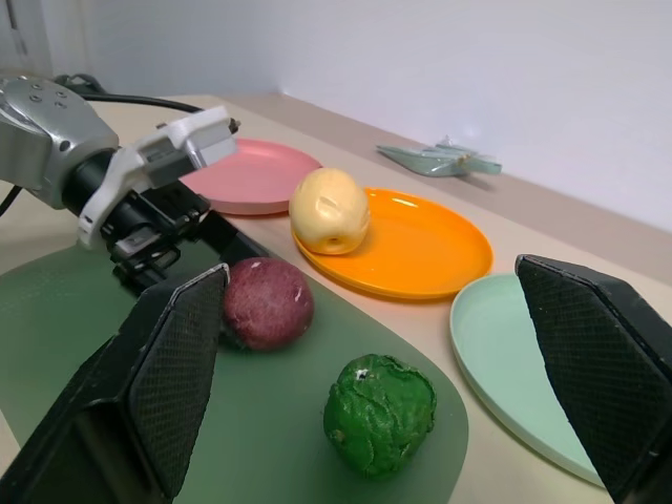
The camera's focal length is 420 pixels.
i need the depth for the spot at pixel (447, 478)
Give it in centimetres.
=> 21.2
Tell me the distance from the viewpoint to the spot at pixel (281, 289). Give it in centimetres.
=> 25.1
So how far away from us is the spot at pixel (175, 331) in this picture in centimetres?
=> 7.0
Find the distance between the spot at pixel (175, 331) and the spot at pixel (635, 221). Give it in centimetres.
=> 70.9
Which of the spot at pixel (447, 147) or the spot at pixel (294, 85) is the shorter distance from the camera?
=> spot at pixel (447, 147)
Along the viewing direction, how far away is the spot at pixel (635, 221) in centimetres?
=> 59.7
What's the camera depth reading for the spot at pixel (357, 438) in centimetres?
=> 19.1
